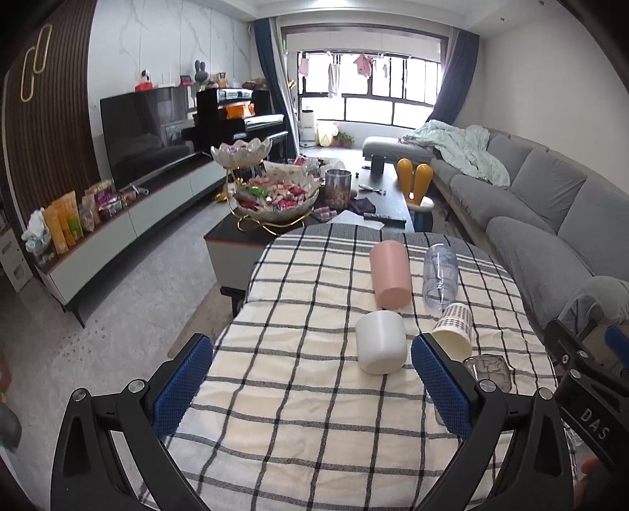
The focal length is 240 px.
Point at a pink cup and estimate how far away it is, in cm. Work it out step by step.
Position in the image: (389, 261)
Edges: (371, 277), (410, 273)
Apparent size = √((410 - 371)² + (277 - 273)²) = 39 px
Physical size ≈ 6.7 cm
Depth = focal length · physical size / apparent size = 240 · 6.7 / 39 = 41.2 cm
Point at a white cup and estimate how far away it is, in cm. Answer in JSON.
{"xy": [381, 332], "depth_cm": 28.3}
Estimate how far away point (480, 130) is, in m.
1.921
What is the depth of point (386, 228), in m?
0.786
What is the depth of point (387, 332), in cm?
28.2
